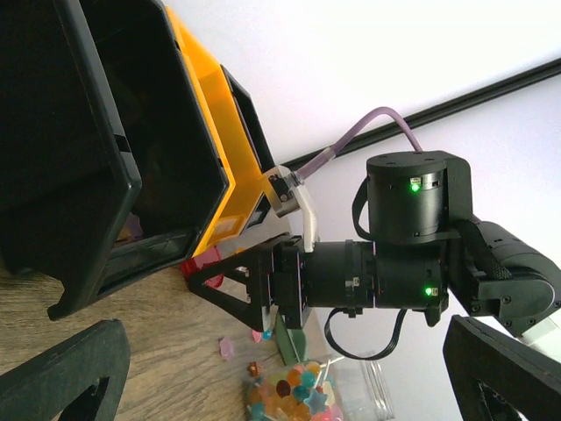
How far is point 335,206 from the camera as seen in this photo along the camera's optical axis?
0.91 metres

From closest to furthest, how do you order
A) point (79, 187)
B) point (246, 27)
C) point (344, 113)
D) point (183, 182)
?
point (79, 187) → point (183, 182) → point (246, 27) → point (344, 113)

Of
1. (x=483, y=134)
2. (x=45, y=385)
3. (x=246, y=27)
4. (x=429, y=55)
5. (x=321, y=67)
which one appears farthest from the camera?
(x=483, y=134)

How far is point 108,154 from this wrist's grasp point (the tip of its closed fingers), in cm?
9.4

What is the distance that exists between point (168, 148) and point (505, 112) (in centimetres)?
91.3

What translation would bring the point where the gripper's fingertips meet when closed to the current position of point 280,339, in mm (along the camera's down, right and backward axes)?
(138, -6, -373)

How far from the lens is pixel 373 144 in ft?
3.03

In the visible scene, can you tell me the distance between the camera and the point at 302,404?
0.31 m

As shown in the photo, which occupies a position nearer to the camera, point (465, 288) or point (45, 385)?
point (45, 385)

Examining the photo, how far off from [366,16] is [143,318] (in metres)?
0.54

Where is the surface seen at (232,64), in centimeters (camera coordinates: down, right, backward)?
(-24.2, -8.3, -55.4)

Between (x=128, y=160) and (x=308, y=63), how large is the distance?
541 mm

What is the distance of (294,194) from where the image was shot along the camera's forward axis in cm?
28.8

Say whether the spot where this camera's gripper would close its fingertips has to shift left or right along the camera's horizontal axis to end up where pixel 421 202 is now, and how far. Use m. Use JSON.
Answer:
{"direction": "right", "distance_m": 0.095}

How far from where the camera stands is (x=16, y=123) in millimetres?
138

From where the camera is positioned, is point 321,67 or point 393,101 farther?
point 393,101

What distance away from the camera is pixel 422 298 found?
262mm

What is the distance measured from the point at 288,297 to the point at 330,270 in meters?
0.04

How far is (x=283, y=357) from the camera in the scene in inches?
18.51

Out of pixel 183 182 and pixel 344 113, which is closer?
pixel 183 182

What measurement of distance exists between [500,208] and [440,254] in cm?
68.4

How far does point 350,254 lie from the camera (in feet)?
0.91

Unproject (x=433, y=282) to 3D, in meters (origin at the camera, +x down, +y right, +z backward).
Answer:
(0.052, 0.113, -0.258)

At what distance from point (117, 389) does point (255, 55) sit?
0.55m

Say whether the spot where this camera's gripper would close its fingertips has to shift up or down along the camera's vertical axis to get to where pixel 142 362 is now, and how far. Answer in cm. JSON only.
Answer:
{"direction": "down", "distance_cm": 5.9}

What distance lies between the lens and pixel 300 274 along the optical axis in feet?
0.87

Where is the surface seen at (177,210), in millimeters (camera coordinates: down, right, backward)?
(-3, -78, -252)
